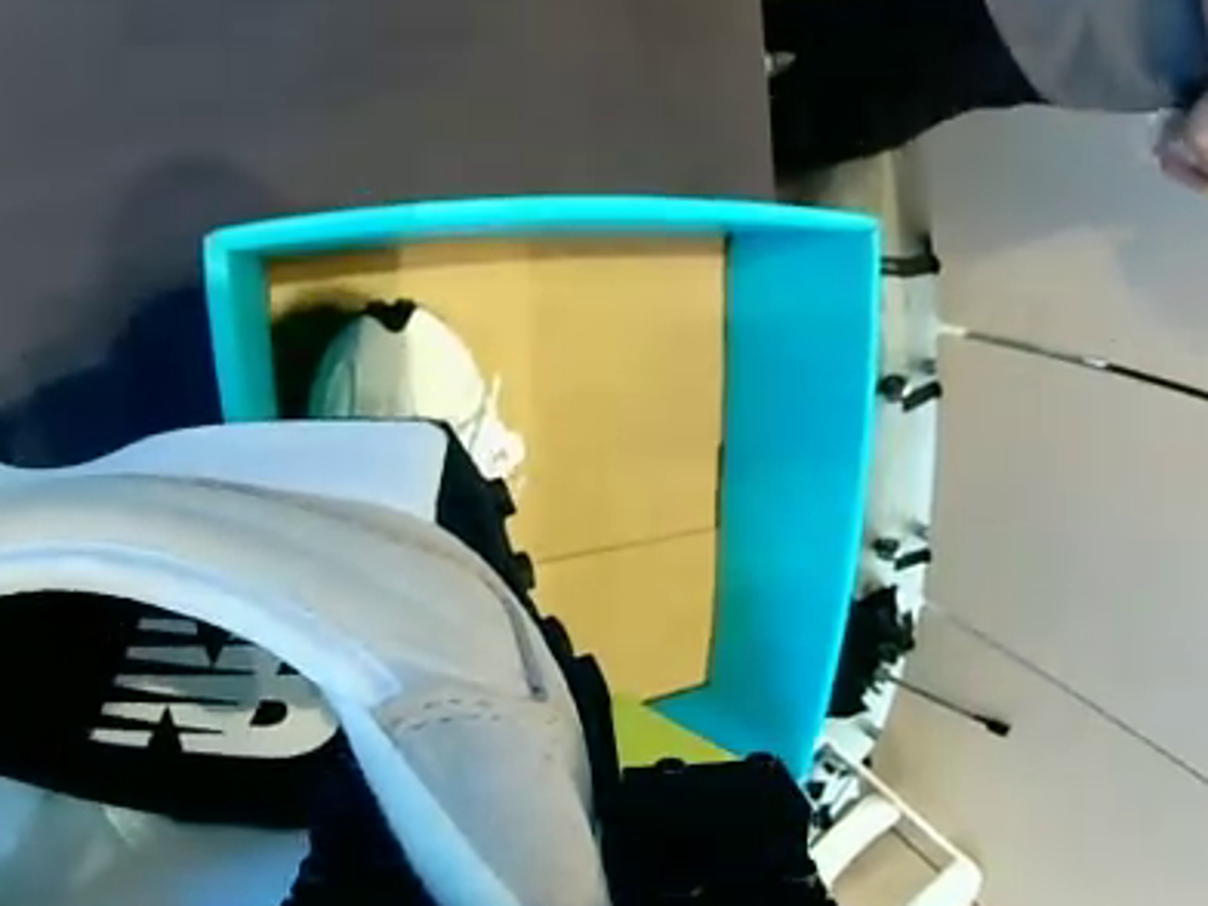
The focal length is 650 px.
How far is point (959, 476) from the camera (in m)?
1.471
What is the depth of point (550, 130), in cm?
35.2
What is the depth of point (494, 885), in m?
0.061
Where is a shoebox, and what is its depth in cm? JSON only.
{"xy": [673, 346], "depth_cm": 41.3}
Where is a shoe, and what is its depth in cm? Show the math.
Location: (399, 365)
Edges: (327, 348), (496, 407)
Size in pixels = sqrt((496 - 327)^2 + (407 - 348)^2) = 179 px
True size ≈ 8.8 cm
Distance from the camera = focal length * true size / size in pixels = 650 * 8.8 / 179 = 32.0 cm
